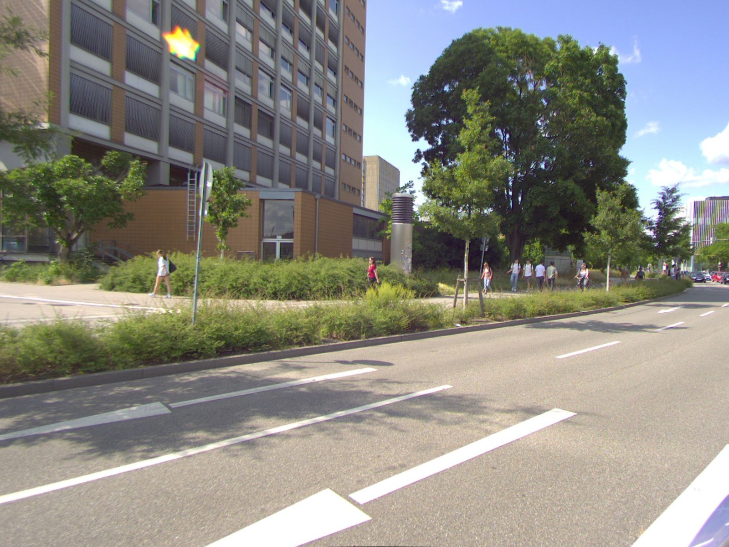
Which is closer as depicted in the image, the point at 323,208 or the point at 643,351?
the point at 643,351

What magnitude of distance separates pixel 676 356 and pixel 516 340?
2.86 metres

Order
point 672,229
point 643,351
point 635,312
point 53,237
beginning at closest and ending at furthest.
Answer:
point 643,351 < point 635,312 < point 53,237 < point 672,229

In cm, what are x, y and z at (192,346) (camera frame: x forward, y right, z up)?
(698, -261, -106)

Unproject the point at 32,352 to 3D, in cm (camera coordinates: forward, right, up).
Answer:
(588, -419, -95)

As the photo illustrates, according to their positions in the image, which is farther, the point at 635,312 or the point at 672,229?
the point at 672,229

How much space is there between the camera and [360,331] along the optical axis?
9547mm

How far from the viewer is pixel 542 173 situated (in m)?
30.1

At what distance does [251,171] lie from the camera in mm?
40102

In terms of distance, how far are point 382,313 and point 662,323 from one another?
8852 millimetres

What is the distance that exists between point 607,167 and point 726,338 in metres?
22.6

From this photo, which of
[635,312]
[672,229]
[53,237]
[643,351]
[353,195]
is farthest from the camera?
[353,195]

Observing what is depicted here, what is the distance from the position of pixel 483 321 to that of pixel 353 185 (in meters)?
50.9

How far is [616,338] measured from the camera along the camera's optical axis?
1000 cm

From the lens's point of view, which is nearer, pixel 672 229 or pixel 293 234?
pixel 293 234

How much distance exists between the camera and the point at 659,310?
57.0 feet

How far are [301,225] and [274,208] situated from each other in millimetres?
3162

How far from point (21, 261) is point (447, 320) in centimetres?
2513

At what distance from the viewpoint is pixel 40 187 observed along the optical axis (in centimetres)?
2188

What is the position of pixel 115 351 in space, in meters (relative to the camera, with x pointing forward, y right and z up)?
(6.59, -3.54, -1.06)

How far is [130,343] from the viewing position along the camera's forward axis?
6653 mm

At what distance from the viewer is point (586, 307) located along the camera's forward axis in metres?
16.5

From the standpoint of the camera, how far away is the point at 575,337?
10.1 metres
